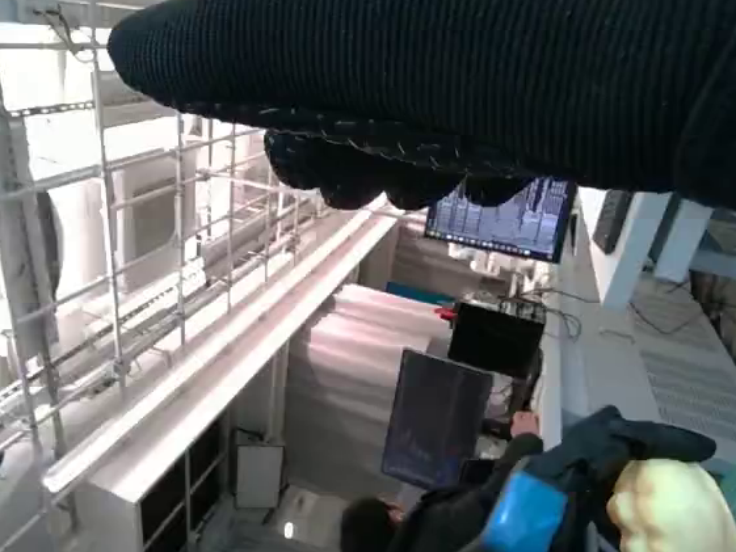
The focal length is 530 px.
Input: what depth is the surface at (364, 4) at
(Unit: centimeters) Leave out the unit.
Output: 6.7
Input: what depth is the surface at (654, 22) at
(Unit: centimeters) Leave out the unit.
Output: 5.7
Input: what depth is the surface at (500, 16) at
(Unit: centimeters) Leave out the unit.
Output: 6.3
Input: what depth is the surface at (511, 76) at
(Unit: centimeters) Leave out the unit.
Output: 6.4
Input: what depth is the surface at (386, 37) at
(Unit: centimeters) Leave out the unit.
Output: 6.7
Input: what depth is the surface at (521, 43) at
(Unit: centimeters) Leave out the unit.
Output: 6.3
